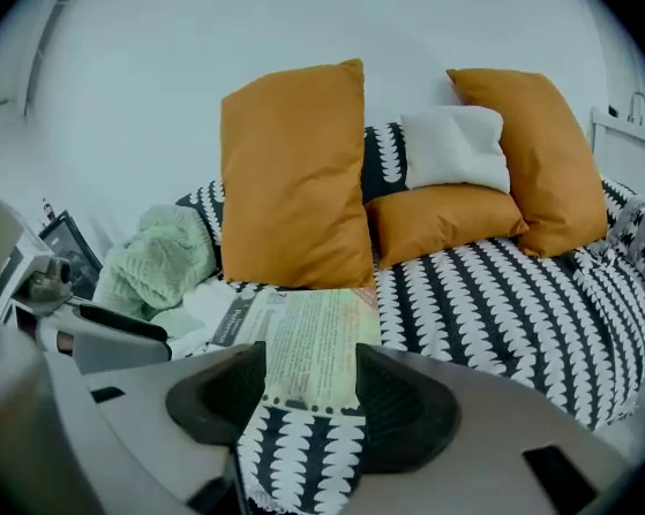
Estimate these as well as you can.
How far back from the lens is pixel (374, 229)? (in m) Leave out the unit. 0.411
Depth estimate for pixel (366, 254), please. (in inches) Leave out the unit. 13.2
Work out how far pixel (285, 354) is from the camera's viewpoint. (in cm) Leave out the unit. 19.4
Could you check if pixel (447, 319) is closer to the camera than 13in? Yes.
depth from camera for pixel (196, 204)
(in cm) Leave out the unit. 53.8
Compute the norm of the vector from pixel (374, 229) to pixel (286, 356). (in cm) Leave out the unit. 33.4
